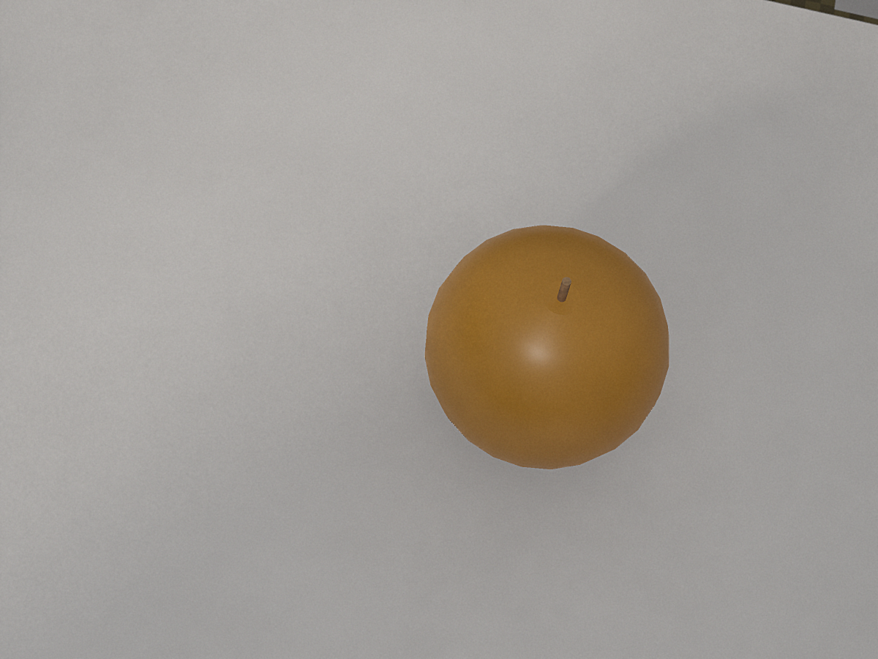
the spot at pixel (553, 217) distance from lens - 49 centimeters
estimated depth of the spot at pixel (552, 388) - 40 centimeters
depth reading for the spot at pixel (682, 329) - 47 centimeters
